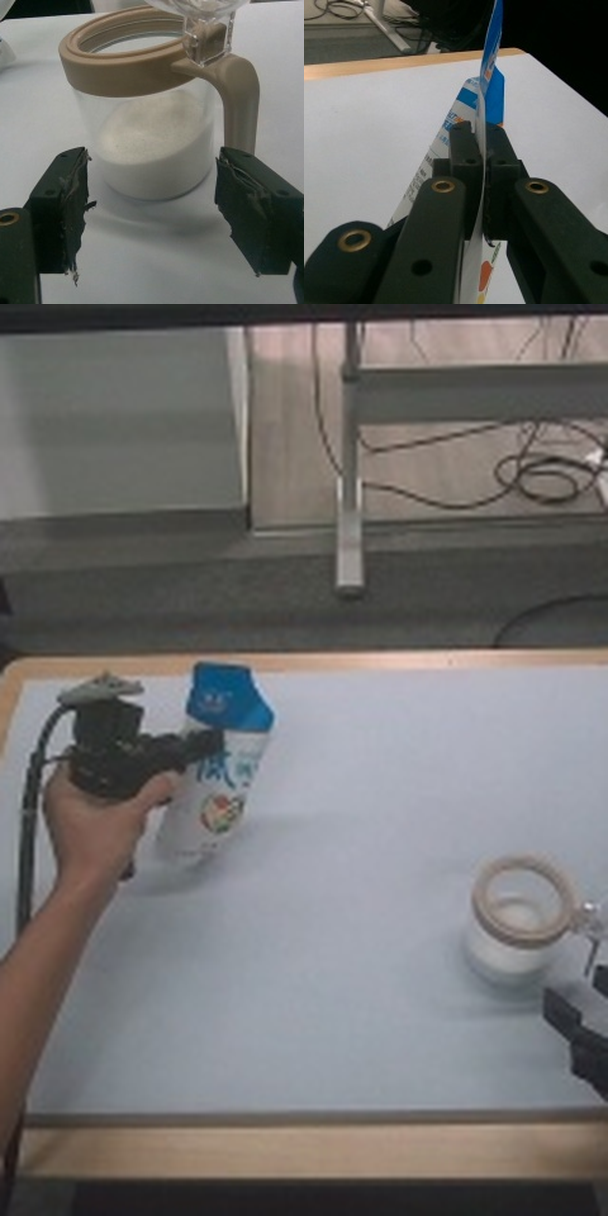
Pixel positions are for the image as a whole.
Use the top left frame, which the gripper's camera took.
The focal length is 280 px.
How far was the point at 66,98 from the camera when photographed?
0.950 feet

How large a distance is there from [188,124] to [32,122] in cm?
18.5

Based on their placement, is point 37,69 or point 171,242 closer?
point 171,242

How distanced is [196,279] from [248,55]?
250mm

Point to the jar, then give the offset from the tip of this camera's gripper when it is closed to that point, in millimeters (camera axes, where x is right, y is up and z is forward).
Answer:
(157,129), offset (3, 19, 22)

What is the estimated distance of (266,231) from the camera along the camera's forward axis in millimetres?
73

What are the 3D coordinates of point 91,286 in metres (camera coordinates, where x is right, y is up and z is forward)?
(-0.031, -0.070, 0.139)

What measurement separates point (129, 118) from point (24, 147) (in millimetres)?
147

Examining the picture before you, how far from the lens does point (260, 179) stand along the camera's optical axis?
0.08 m

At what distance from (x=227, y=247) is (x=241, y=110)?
7.8 cm

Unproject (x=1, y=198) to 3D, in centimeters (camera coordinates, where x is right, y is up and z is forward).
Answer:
(-11.0, -3.4, 19.2)

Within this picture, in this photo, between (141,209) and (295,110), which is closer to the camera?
(141,209)

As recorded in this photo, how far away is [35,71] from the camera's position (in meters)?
0.35

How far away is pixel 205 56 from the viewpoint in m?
0.10

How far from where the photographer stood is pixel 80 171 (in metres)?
0.09

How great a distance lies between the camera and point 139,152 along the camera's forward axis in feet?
0.48

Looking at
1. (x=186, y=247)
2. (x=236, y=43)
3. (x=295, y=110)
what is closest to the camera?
(x=186, y=247)

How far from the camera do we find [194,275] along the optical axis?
0.14 m
